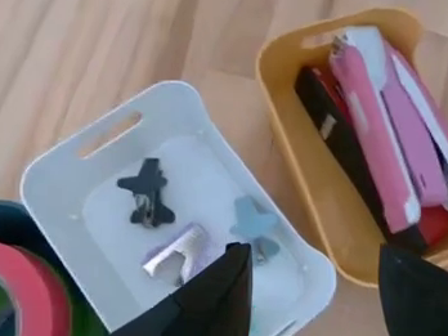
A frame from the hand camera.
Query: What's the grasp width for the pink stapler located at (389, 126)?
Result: 4.9 centimetres
